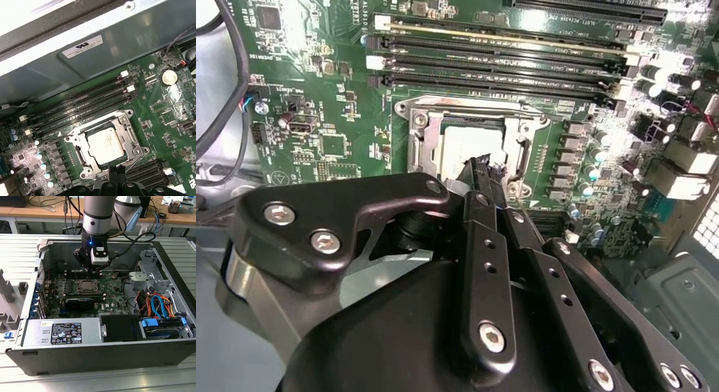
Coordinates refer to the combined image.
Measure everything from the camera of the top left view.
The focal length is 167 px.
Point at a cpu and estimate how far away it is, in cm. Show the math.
Location: (105, 144)
Opposite edges: (97, 132), (110, 161)
Size in pixels = √((110 − 97)² + (161 − 132)²) = 32 px
Physical size ≈ 4.2 cm
Distance from the camera = focal length × physical size ÷ size in pixels = 167 × 4.2 ÷ 32 = 21.9 cm
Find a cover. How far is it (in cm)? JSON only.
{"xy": [134, 140], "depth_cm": 22.0}
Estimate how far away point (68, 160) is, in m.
0.233
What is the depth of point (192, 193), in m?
0.221
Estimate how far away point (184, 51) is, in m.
0.239
